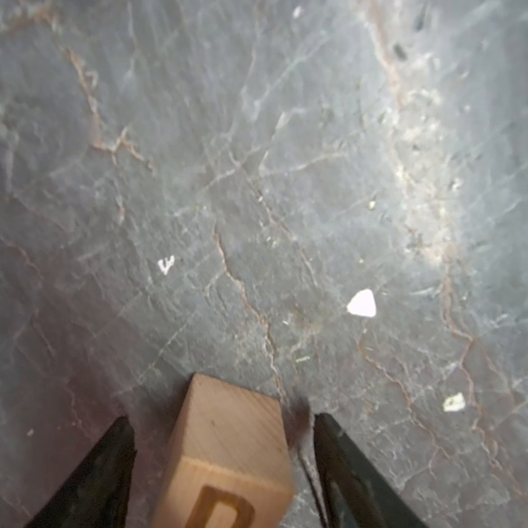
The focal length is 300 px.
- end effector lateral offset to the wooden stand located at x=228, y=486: Right: 1 mm.
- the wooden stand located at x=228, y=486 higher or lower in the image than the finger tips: Lower.
